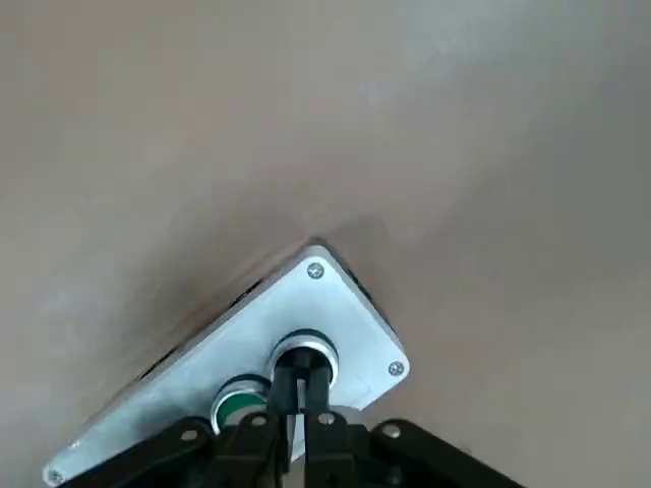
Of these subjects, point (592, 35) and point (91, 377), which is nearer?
point (592, 35)

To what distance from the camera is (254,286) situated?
0.23 metres

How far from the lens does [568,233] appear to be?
232 mm

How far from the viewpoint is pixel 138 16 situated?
21.6 centimetres

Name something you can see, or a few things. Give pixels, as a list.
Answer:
- green button (241, 406)

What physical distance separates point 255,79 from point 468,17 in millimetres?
123

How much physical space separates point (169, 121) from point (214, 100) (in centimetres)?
2.8

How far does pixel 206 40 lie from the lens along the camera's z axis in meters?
0.22

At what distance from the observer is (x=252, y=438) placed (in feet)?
0.33

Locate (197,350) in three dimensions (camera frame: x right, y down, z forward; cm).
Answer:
(-5.6, 4.6, 17.1)

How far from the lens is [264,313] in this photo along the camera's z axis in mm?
168

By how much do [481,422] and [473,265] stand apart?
10.2 cm

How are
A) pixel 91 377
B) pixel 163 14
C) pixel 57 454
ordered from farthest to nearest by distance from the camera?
pixel 91 377, pixel 163 14, pixel 57 454

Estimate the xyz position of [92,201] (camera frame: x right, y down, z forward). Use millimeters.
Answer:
(-138, -26, 229)

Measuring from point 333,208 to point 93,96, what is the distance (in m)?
0.15

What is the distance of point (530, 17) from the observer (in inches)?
8.48

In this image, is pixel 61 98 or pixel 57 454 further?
pixel 61 98

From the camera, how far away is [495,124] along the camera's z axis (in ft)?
0.73
